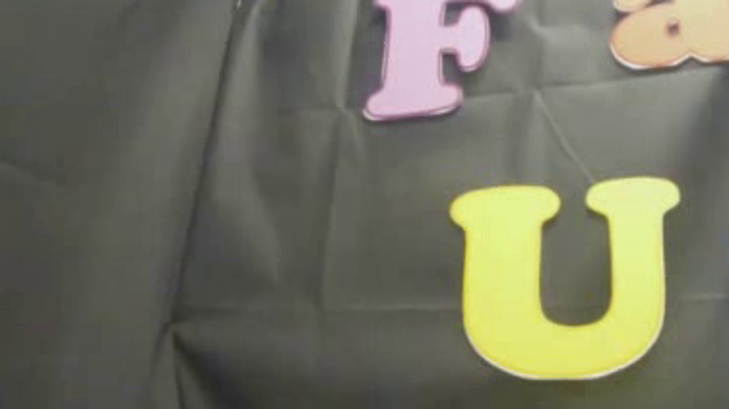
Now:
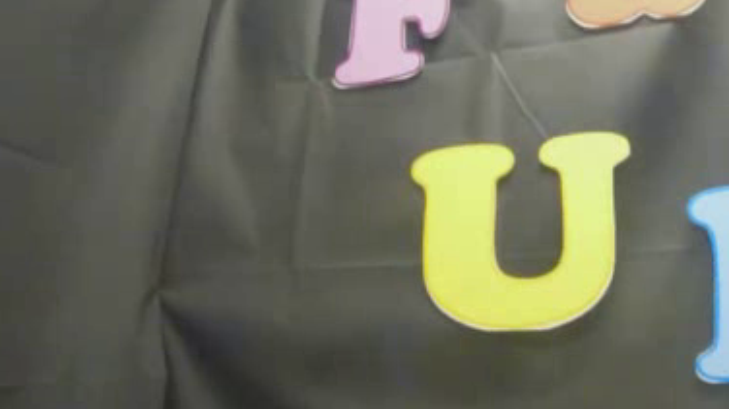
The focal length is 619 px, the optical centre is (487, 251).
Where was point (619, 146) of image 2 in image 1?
[669, 193]
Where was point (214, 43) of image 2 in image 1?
[235, 65]
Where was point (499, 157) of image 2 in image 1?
[545, 201]
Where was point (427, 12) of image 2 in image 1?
[465, 45]
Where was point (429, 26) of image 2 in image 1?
[468, 59]
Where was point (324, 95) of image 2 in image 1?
[354, 126]
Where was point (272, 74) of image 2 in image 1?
[298, 101]
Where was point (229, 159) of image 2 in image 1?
[251, 188]
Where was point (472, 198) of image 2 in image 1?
[516, 242]
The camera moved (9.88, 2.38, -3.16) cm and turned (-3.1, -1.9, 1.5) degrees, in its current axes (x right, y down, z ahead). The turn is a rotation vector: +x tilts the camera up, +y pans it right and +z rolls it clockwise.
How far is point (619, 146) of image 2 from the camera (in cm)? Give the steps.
Match in image 1: (669, 193)
Lens distortion: too large to triangulate
Depth by eye: about 94.3 cm
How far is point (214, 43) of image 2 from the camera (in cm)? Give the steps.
Match in image 1: (235, 65)
Lens distortion: too large to triangulate
Depth by eye: about 124.7 cm
